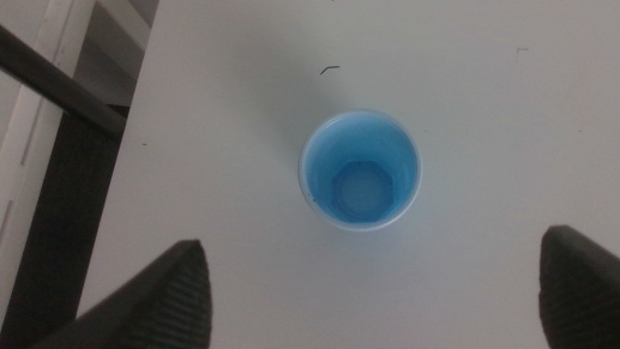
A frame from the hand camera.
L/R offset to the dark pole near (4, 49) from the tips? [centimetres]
About 18.5 cm to the left.

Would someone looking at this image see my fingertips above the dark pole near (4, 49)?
No.

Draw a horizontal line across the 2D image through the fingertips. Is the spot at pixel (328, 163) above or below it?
In the 2D image, the spot at pixel (328, 163) is above the fingertips.

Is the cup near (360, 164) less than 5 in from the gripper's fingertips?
No

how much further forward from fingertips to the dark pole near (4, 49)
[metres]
Close to 0.172 m.

